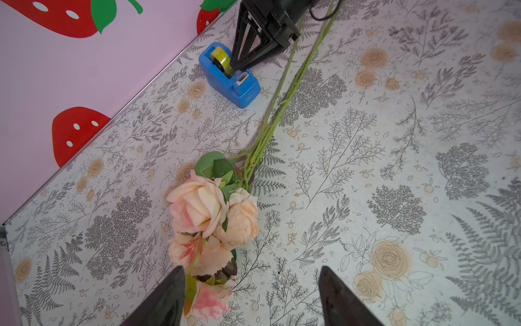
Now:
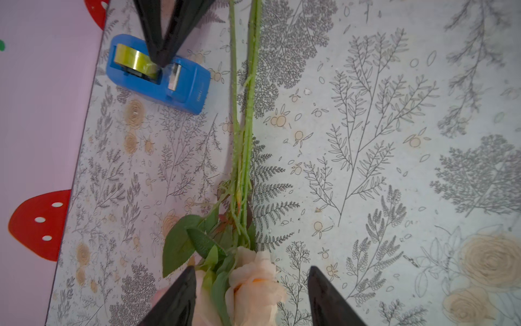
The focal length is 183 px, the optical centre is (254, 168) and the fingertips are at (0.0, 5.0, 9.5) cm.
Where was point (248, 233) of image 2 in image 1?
[248, 186]
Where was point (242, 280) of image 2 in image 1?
[238, 201]
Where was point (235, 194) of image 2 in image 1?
[250, 158]
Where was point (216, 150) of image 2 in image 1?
[244, 134]
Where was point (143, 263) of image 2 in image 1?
[148, 190]
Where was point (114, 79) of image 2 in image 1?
[201, 63]
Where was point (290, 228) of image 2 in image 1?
[273, 200]
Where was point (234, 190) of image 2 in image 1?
[250, 155]
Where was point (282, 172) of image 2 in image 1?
[282, 163]
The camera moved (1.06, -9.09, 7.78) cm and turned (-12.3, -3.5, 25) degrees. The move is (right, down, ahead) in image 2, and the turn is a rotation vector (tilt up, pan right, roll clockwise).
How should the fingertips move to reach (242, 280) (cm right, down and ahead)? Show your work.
In image 1: (238, 201)
Lens distortion: small
Without the rotation = (238, 201) rotated by (12.3, 3.5, -25) degrees = (256, 164)
Parallax in y = 164 - 280 = -116 px
Pixels from centre = 164 - 168 = -4 px
Depth = (focal length · move down - pixels from centre · move ahead) / parallax = (183 · (-9.09) - (-4) · 7.78) / (-116) = (-1663.47 - (-31.12)) / (-116) = -1632.35 / (-116) = 14.1 cm
Right of the camera ≈ -0.9 cm
Down from the camera ≈ 8.0 cm
From the fingertips = (right, down, depth) - fingertips = (-0.9, 8.0, 14.1) - (0.0, 5.0, 9.5) = (-0.9, 3.0, 4.6) cm
Between the fingers? no
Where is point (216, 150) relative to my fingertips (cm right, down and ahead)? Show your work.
In image 1: (244, 134)
Lens distortion: small
Without the rotation = (244, 134) rotated by (12.3, 3.5, -25) degrees = (232, 98)
Parallax in y = 98 - 150 = -52 px
Pixels from centre = 98 - 168 = -70 px
Depth = (focal length · move down - pixels from centre · move ahead) / parallax = (183 · (-9.09) - (-70) · 7.78) / (-52) = (-1663.47 - (-544.6)) / (-52) = -1118.87 / (-52) = 21.5 cm
Right of the camera = (x - centre x) · depth / focal length = (216 - 254) · 21.5 / 183 = -4.5 cm
Down from the camera = (y - centre y) · depth / focal length = (150 - 168) · 21.5 / 183 = -2.1 cm
From the fingertips = (right, down, depth) - fingertips = (-4.5, -2.1, 21.5) - (0.0, 5.0, 9.5) = (-4.5, -7.1, 12.0) cm
Between the fingers? no
